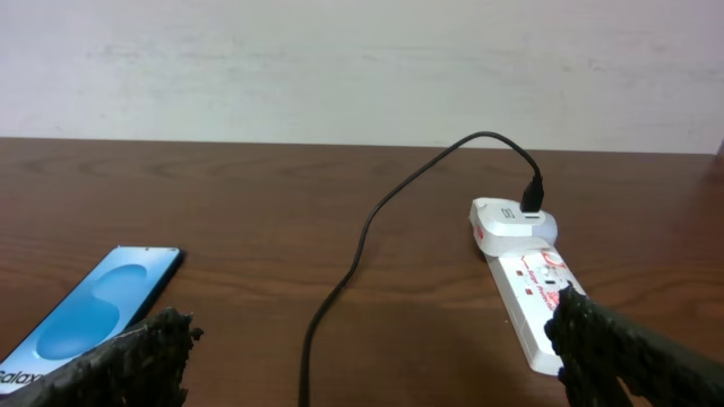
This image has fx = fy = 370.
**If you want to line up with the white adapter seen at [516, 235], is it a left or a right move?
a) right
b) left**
a

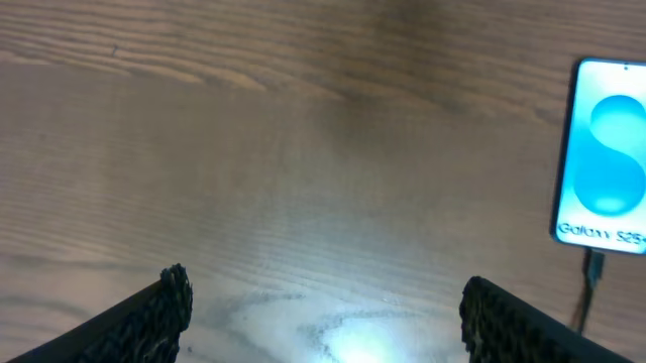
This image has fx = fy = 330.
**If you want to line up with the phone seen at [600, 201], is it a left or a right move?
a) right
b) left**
a

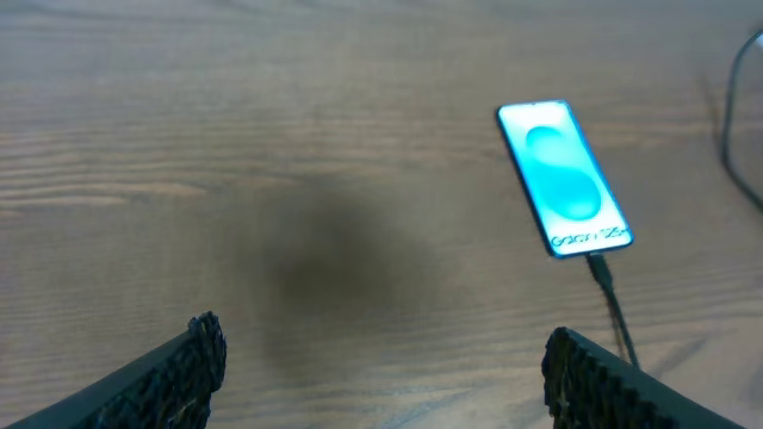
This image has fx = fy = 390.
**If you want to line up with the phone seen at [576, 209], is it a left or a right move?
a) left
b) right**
b

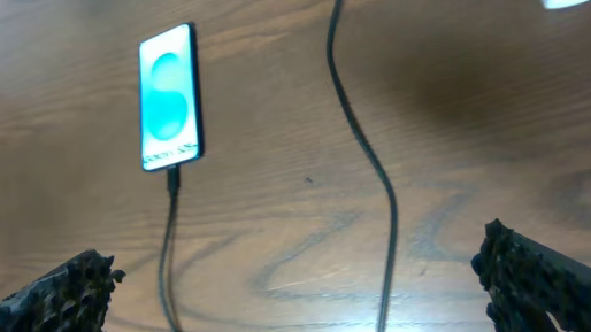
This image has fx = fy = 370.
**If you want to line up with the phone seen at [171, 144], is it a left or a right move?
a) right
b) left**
b

